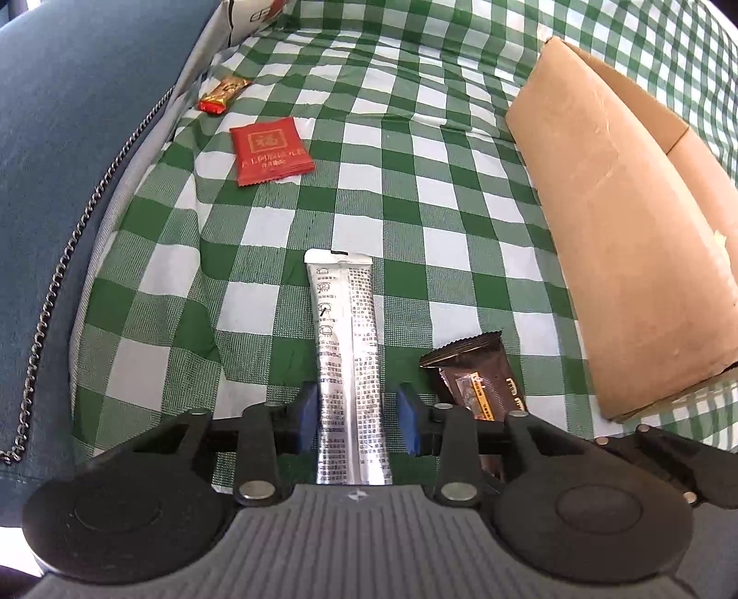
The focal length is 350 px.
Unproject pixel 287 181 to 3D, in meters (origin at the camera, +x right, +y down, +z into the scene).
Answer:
(-0.053, -0.094, 0.237)

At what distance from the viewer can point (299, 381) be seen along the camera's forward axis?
0.570 ft

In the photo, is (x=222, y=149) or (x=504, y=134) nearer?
(x=222, y=149)

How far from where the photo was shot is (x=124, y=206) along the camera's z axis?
0.181 metres

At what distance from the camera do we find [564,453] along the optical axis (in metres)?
0.072

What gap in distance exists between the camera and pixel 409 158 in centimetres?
27.4

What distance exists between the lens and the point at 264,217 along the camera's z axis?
0.219 m

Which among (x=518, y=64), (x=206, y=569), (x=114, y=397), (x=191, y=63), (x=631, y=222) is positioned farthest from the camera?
(x=518, y=64)

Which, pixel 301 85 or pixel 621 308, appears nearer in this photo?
pixel 621 308

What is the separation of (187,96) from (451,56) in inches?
15.59

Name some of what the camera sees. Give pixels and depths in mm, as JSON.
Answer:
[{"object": "checked cloth", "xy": [414, 151], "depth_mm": 280}, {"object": "small candy", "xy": [225, 94], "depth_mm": 272}, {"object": "silver stick", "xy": [348, 368], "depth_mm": 151}, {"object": "red sachet", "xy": [270, 149], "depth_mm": 241}]

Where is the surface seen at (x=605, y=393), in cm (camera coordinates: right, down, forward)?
(17.4, 6.0, 19.1)

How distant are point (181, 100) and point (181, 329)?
0.771ft

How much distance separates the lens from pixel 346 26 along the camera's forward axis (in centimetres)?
39.2

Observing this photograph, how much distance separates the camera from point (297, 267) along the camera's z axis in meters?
0.206

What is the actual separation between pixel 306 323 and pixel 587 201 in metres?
0.230

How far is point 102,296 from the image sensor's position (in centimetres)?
14.8

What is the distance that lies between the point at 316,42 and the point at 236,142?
261mm
